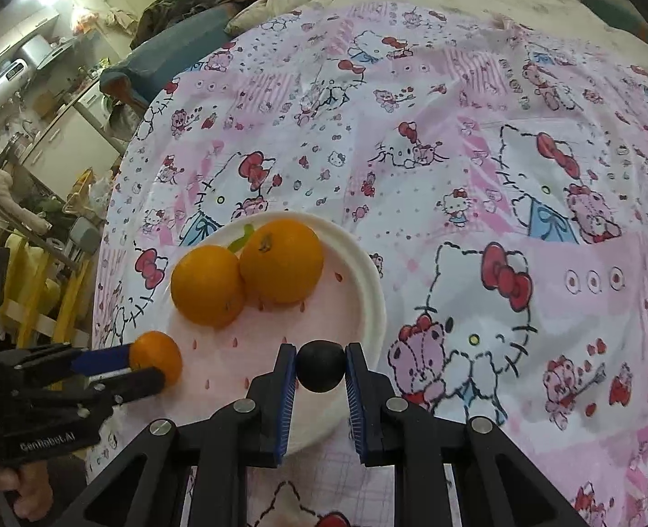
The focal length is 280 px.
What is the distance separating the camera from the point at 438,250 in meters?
0.19

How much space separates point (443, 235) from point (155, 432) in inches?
7.86

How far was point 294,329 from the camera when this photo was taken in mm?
205

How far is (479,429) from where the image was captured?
0.06m

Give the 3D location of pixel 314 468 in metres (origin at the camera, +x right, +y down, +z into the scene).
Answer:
(-0.006, 0.133, 0.148)

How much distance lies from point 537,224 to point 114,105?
36.21 inches

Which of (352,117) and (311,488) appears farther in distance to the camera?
(352,117)

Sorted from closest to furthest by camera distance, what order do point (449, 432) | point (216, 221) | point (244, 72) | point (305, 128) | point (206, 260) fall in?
1. point (449, 432)
2. point (206, 260)
3. point (216, 221)
4. point (305, 128)
5. point (244, 72)

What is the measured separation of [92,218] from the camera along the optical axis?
143.8 cm

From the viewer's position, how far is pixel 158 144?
0.36 meters

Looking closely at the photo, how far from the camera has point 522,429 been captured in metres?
0.12

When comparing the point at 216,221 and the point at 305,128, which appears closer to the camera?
the point at 216,221

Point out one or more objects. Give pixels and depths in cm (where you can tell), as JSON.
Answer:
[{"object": "dark plum", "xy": [320, 366], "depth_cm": 10.7}, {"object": "pink Hello Kitty cloth", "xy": [514, 170], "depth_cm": 19.6}, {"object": "yellow chair", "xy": [36, 270]}]

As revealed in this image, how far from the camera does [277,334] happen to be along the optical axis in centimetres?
20.7

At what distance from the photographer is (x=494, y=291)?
0.518 ft

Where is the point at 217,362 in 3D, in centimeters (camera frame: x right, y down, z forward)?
(-8.6, 8.0, 20.7)

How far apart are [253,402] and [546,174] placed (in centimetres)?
27.2
